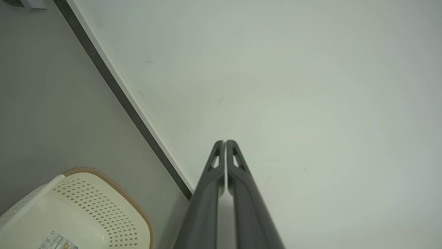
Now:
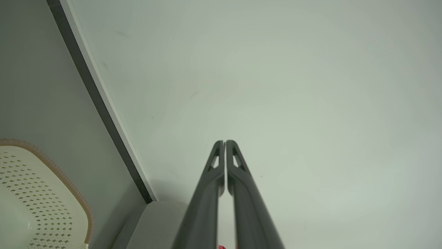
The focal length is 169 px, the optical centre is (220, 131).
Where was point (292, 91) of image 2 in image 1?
[320, 74]
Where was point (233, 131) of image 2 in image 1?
[265, 128]
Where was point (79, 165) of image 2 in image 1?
[135, 183]
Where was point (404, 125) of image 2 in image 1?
out of view
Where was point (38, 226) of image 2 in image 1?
[110, 239]
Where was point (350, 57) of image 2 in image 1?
[379, 22]
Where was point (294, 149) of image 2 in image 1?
[335, 135]
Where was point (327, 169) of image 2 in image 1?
[380, 150]
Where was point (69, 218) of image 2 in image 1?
[134, 228]
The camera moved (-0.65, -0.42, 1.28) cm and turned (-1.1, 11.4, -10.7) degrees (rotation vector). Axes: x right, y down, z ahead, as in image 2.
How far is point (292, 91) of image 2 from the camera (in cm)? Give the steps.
Same point in image 1: (320, 74)
Lens distortion: small
Corrected for the turn = (320, 74) rotated by (1.1, -11.4, 10.7) degrees = (287, 91)
Parallax in x = 287 - 292 = -5 px, too small to triangulate
Depth: about 56.3 cm
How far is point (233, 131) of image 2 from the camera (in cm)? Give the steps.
Same point in image 1: (265, 128)
Lens distortion: small
Corrected for the turn = (265, 128) rotated by (1.1, -11.4, 10.7) degrees = (231, 130)
Parallax in x = 231 - 233 = -2 px, too small to triangulate
Depth: about 65.0 cm
